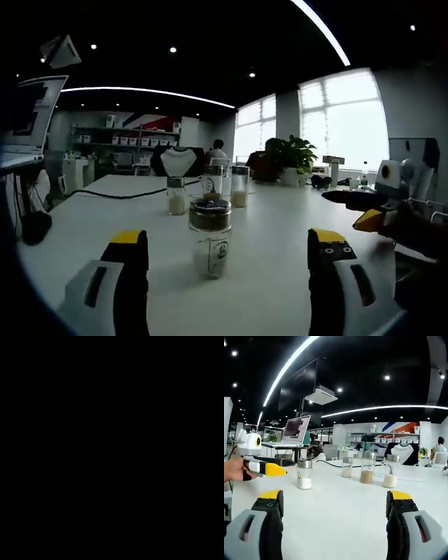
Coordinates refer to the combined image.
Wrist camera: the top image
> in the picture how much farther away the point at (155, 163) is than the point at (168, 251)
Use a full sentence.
The point at (155, 163) is more remote from the camera than the point at (168, 251) by 37.2 inches.
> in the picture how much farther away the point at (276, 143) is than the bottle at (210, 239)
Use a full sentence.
The point at (276, 143) is more remote from the camera than the bottle at (210, 239) by 36.5 inches.
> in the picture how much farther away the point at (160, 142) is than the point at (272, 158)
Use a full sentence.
The point at (160, 142) is more remote from the camera than the point at (272, 158) by 136.3 inches.
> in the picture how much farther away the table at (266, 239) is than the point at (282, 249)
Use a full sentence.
The table at (266, 239) is more remote from the camera than the point at (282, 249) by 1.6 inches.
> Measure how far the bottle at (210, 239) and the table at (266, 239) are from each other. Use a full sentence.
The Euclidean distance from the bottle at (210, 239) to the table at (266, 239) measures 6.0 inches.
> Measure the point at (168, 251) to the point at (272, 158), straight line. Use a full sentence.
The vector from the point at (168, 251) to the point at (272, 158) has a length of 39.4 inches.
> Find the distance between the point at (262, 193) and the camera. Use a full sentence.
The camera is separated from the point at (262, 193) by 26.7 inches.
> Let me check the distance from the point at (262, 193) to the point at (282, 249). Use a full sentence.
The direct distance between the point at (262, 193) and the point at (282, 249) works out to 19.2 inches.
